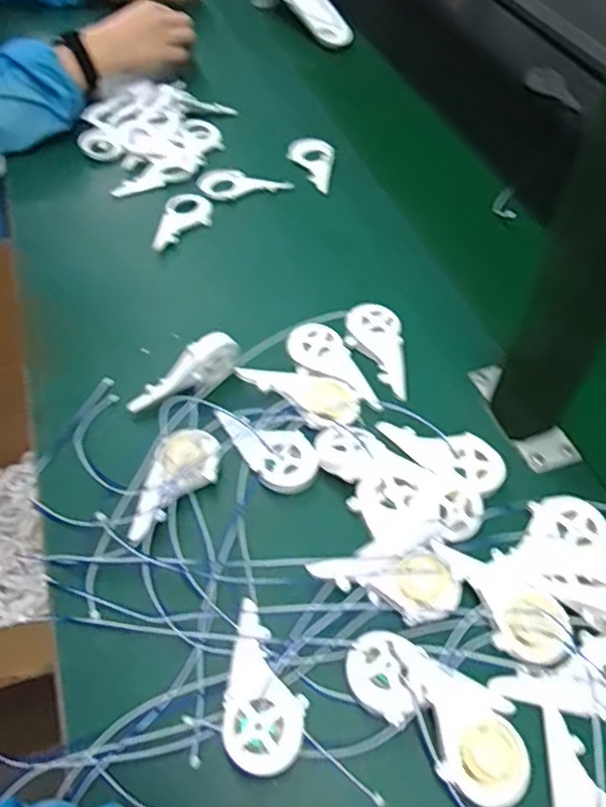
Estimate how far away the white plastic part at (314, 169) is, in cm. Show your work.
Endpoints: (289, 145), (329, 189)
Physical size ≈ 6.8 cm
Size in pixels = √((329 - 289)² + (189 - 145)²) = 59 px
Focal length ≈ 650 px
Depth = focal length × physical size / size in pixels = 650 × 6.8 / 59 = 74.9 cm
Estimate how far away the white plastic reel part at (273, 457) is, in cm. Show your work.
Endpoints: (220, 411), (285, 494)
Physical size ≈ 7.8 cm
Size in pixels = √((285 - 220)² + (494 - 411)²) = 105 px
Depth = focal length × physical size / size in pixels = 650 × 7.8 / 105 = 48.3 cm
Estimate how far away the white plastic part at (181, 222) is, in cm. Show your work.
Endpoints: (152, 242), (213, 209)
Physical size ≈ 7.0 cm
Size in pixels = √((213 - 152)² + (242 - 209)²) = 69 px
Depth = focal length × physical size / size in pixels = 650 × 7.0 / 69 = 65.9 cm
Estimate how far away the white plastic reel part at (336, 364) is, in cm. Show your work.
Endpoints: (285, 345), (378, 399)
Physical size ≈ 8.9 cm
Size in pixels = √((378 - 285)² + (399 - 345)²) = 108 px
Depth = focal length × physical size / size in pixels = 650 × 8.9 / 108 = 53.6 cm
